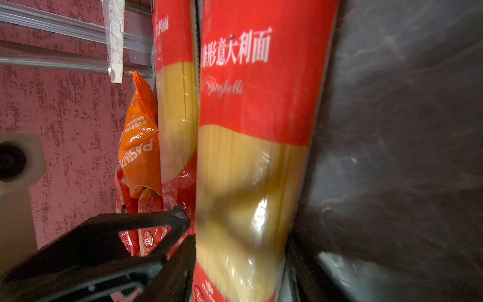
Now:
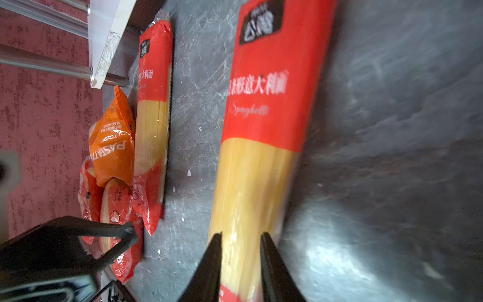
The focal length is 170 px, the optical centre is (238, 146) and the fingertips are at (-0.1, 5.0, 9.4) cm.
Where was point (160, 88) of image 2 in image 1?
[182, 41]
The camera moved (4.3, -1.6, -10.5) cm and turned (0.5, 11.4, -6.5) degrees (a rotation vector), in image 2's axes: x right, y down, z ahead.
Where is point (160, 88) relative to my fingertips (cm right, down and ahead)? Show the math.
Match in image 1: (182, 41)
Lens distortion: small
With the camera's turn undone = (182, 41) rotated by (-0.5, -11.4, 6.5) degrees = (156, 26)
Shift in y = 26 − 88 = -62 px
Pixels from centre = 26 − 146 = -120 px
Depth = (focal length × move down − pixels from centre × move ahead) ÷ shift = (170 × (-1.6) − (-120) × (-10.5)) ÷ (-62) = (-272 − 1260) ÷ (-62) = -1532 ÷ (-62) = 24.7 cm
Right of the camera ≈ -11.3 cm
Down from the camera ≈ -7.9 cm
Offset = (right, down, depth) − fingertips = (-11.3, -7.9, 24.7) − (-0.1, 5.0, 9.4) = (-11.2, -12.9, 15.3) cm
Between the fingers? no
